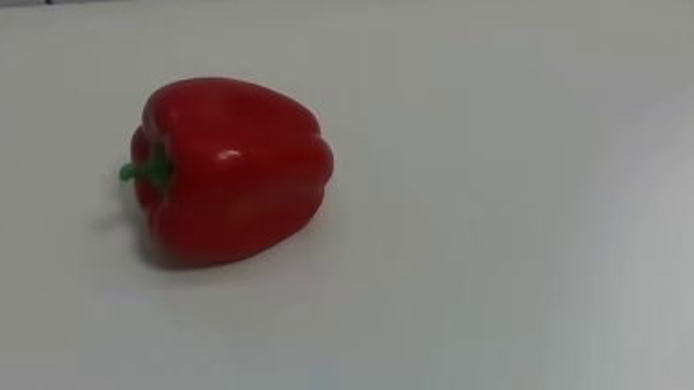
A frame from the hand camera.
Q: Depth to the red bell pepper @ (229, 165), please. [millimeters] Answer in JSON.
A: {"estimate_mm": 483}
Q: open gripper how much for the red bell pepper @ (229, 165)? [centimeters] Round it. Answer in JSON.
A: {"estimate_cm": 9}
